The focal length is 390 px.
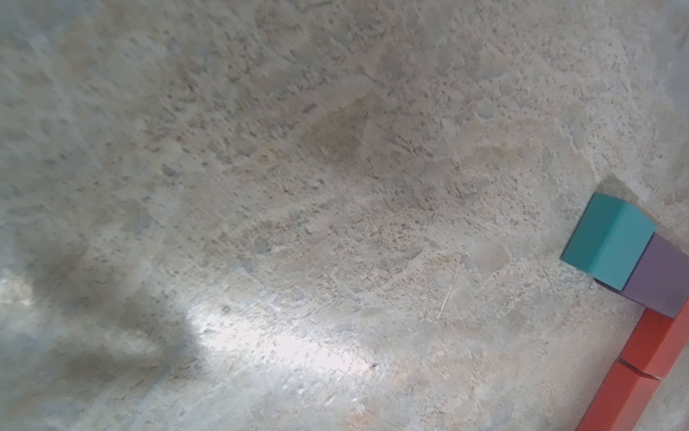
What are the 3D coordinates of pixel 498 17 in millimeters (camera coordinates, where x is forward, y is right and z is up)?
(113, 45, 53)

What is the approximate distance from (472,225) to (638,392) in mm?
157

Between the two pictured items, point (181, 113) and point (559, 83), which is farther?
point (559, 83)

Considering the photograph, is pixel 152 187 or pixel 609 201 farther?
pixel 609 201

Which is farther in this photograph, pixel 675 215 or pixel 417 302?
pixel 675 215

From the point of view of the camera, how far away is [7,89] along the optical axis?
0.276 feet

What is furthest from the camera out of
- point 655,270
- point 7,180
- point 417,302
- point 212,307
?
point 655,270

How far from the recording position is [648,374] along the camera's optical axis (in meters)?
0.19

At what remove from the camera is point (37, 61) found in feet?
0.28

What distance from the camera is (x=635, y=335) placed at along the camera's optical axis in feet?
0.63

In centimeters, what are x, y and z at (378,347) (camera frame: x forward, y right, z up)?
(13.3, 1.2, -4.3)

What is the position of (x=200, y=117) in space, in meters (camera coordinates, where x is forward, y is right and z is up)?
(0.096, -0.031, 0.020)

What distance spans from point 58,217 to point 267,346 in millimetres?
57

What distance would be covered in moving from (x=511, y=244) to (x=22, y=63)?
0.14 meters

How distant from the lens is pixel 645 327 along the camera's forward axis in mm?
189

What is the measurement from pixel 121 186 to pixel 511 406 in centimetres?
17.4

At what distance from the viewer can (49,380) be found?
0.10 metres

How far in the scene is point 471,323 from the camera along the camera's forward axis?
0.480ft

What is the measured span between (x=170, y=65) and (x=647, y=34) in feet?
0.51

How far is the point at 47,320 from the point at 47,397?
0.02m

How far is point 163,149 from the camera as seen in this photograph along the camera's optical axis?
0.313 feet

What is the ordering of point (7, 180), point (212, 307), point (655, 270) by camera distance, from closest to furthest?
point (7, 180)
point (212, 307)
point (655, 270)

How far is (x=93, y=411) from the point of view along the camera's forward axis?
10.6cm
